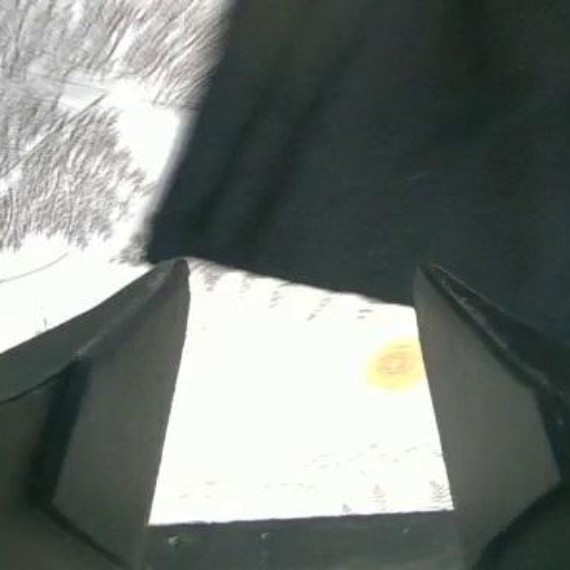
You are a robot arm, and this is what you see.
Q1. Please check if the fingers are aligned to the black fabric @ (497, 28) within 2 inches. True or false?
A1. false

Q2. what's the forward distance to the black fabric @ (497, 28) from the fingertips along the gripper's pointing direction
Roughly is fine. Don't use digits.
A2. three inches

